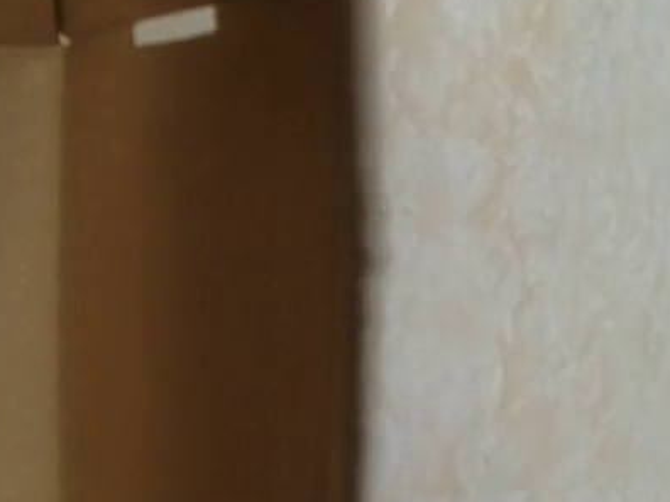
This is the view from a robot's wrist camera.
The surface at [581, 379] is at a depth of 35.4 cm.
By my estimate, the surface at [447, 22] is 27.5 cm from the camera.
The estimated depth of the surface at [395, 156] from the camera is 26.9 cm.
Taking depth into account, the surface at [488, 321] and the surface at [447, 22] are 10.7 cm apart.
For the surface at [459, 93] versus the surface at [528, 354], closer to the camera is the surface at [459, 93].
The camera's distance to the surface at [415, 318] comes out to 28.5 cm.
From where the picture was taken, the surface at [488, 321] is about 30.9 cm away.
